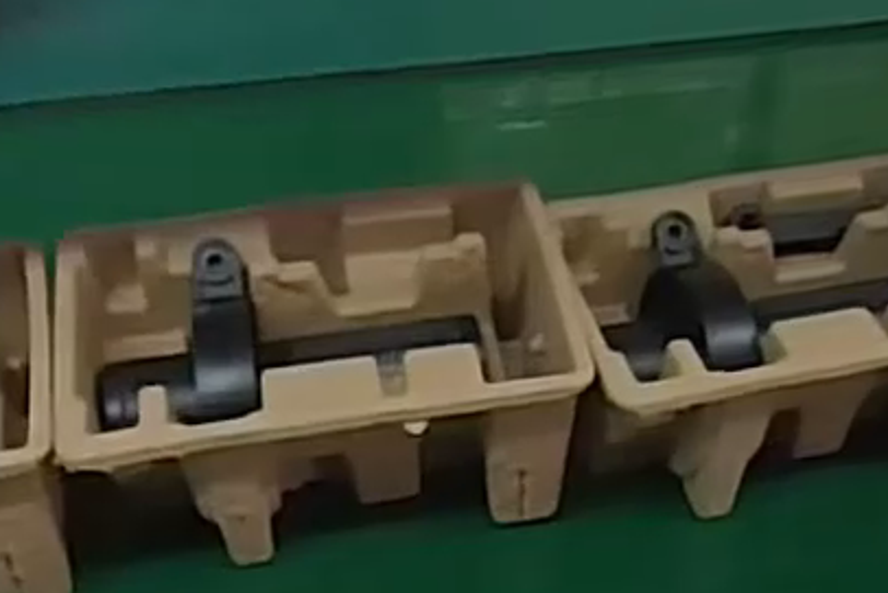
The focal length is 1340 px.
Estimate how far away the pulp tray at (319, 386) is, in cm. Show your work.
Edge pixels: (54, 413), (590, 342)
Real size ~ 25.7 cm
Size in pixels = sqrt((590 - 54)**2 + (413 - 342)**2) = 541 px
Distance = focal length * real size / size in pixels = 1340 * 25.7 / 541 = 63.7 cm
